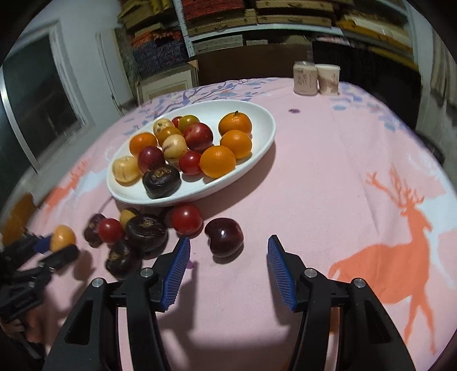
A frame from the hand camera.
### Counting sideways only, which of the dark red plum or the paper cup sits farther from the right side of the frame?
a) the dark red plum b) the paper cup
a)

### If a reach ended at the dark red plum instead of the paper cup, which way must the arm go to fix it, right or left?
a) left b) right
b)

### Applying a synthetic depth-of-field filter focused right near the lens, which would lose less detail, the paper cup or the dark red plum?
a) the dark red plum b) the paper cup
a)

